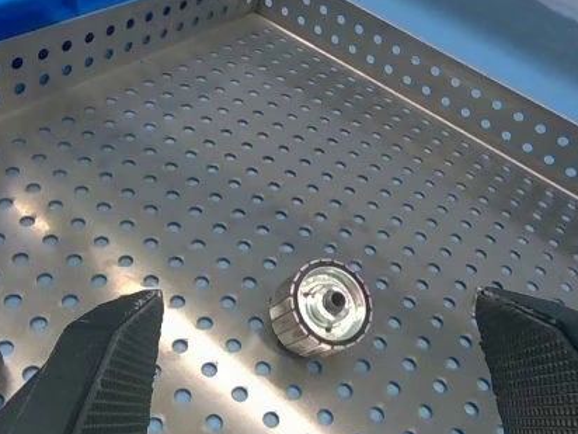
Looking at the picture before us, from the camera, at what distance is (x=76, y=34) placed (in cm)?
31.5

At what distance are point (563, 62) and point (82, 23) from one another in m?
0.481

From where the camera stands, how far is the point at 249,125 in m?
0.353

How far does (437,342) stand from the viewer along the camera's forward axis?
27.1 centimetres

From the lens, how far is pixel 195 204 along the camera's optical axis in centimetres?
29.4

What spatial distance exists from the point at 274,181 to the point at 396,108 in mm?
141

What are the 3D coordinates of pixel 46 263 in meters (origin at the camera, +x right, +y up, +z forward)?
(-0.109, -0.021, 0.243)

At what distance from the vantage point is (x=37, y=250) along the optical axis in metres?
0.247

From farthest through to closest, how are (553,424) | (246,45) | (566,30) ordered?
1. (566,30)
2. (246,45)
3. (553,424)

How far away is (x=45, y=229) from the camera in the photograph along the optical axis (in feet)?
0.841

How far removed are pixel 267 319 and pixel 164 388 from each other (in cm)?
5.8

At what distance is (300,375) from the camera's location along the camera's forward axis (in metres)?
0.238

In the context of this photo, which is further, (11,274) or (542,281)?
(542,281)

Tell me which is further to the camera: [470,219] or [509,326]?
[470,219]

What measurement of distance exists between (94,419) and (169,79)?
32.6cm

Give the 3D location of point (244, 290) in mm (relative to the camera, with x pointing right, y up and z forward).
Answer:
(-21, -35, 262)

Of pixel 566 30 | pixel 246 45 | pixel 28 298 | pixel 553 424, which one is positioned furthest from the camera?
pixel 566 30

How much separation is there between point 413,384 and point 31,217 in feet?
0.637

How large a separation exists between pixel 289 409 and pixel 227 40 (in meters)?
0.291

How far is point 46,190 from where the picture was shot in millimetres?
273

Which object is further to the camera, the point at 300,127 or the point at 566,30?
the point at 566,30

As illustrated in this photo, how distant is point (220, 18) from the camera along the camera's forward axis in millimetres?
426

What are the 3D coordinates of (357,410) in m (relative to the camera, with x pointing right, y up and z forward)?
(0.029, -0.082, 0.234)
